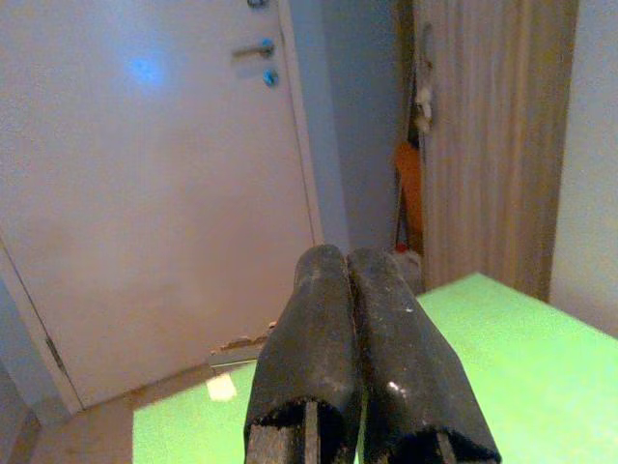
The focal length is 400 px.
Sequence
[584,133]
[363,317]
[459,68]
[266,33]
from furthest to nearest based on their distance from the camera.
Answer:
1. [266,33]
2. [459,68]
3. [584,133]
4. [363,317]

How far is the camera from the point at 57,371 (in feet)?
3.596

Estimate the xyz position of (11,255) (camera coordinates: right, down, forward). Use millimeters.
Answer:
(-744, 59, 963)

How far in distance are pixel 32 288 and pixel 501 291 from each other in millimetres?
1094

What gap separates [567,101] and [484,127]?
0.891 ft

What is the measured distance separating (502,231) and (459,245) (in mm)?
156

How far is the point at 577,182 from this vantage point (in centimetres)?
55.5

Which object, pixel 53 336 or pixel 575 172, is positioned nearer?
pixel 575 172

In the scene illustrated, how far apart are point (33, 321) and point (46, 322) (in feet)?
0.100

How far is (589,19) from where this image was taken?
485 millimetres

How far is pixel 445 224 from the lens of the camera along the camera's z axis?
102.5cm

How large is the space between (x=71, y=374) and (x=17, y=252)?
15.26 inches

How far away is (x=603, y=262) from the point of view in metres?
0.549

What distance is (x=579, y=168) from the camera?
0.547m

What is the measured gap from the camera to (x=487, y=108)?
31.33 inches

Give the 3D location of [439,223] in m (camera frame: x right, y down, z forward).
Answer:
(0.340, -0.021, 1.045)

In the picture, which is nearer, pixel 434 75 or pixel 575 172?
pixel 575 172

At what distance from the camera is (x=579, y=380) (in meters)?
0.455

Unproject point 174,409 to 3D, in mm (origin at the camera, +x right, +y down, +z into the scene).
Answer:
(-178, 229, 504)

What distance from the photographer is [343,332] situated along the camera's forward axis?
0.064 m

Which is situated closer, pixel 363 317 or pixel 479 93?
pixel 363 317

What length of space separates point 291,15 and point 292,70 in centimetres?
13.6

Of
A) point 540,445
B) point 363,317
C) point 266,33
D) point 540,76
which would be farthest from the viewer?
point 266,33
